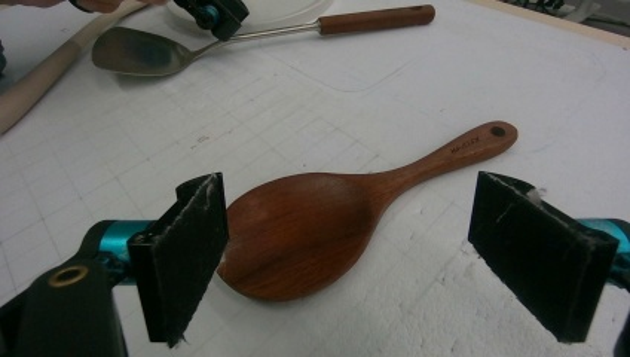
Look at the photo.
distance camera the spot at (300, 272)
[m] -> Approximately 0.16 m.
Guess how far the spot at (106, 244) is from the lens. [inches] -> Looks like 3 in.
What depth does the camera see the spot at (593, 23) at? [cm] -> The camera is 156 cm from the spot at (593, 23).
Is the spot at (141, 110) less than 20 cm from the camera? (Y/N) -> N
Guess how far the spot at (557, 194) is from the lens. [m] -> Approximately 0.20 m.
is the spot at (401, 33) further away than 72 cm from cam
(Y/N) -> N
